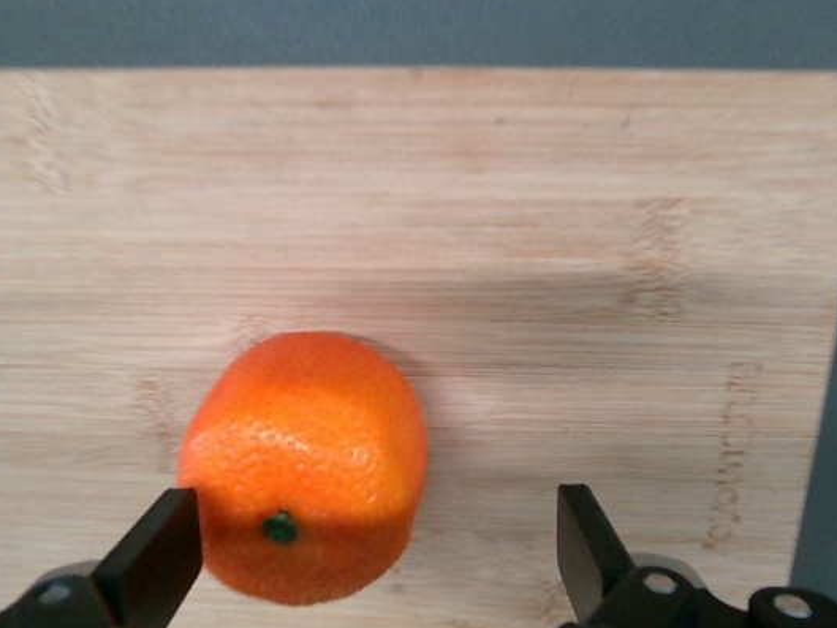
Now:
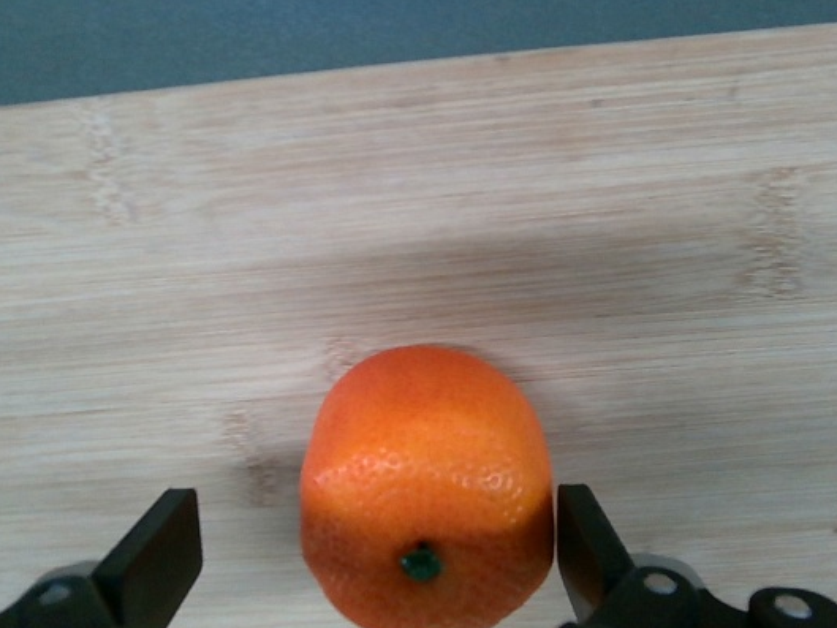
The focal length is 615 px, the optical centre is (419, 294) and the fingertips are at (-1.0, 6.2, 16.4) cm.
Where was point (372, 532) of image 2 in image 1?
[235, 493]
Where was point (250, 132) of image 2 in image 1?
[181, 117]
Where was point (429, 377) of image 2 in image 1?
[308, 357]
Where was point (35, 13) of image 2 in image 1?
out of view
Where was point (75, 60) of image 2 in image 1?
[27, 33]
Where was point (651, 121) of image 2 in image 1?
[549, 143]
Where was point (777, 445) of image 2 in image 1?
[653, 459]
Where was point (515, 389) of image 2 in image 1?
[400, 381]
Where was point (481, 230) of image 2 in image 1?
[387, 229]
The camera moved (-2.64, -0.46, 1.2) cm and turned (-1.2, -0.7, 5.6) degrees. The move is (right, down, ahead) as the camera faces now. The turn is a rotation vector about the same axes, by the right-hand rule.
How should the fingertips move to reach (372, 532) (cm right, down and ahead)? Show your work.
Match in image 1: (235, 493)
Lens distortion: small
Without the rotation = (235, 493) rotated by (1.2, 0.7, -5.6) degrees = (264, 495)
Parallax in x = 264 - 372 = -108 px
Pixels from centre = 264 - 419 = -155 px
Depth = (focal length * move right - pixels from centre * move ahead) / parallax = (615 * (-2.64) - (-155) * 1.2) / (-108) = (-1623.6 - (-186)) / (-108) = -1437.6 / (-108) = 13.3 cm
Right of the camera = (x - centre x) * depth / focal length = (372 - 419) * 13.3 / 615 = -1.0 cm
Down from the camera = (y - centre y) * depth / focal length = (532 - 294) * 13.3 / 615 = 5.1 cm
From the fingertips = (right, down, depth) - fingertips = (-1.0, 5.1, 13.3) - (-1.0, 6.2, 16.4) = (0.0, -1.1, -3.1) cm
Is that point where the fingertips would close? maybe
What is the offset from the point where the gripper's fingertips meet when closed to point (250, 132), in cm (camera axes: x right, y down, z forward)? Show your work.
Match in image 1: (181, 117)
Lens distortion: small
Without the rotation = (181, 117) rotated by (1.2, 0.7, -5.6) degrees = (171, 128)
Parallax in x = 171 - 250 = -79 px
Pixels from centre = 171 - 419 = -248 px
Depth = (focal length * move right - pixels from centre * move ahead) / parallax = (615 * (-2.64) - (-248) * 1.2) / (-79) = (-1623.6 - (-297.6)) / (-79) = -1326 / (-79) = 16.8 cm
Right of the camera = (x - centre x) * depth / focal length = (250 - 419) * 16.8 / 615 = -4.6 cm
Down from the camera = (y - centre y) * depth / focal length = (132 - 294) * 16.8 / 615 = -4.4 cm
From the fingertips = (right, down, depth) - fingertips = (-4.6, -4.4, 16.8) - (-1.0, 6.2, 16.4) = (-3.6, -10.6, 0.4) cm
Is that point where the fingertips would close? no
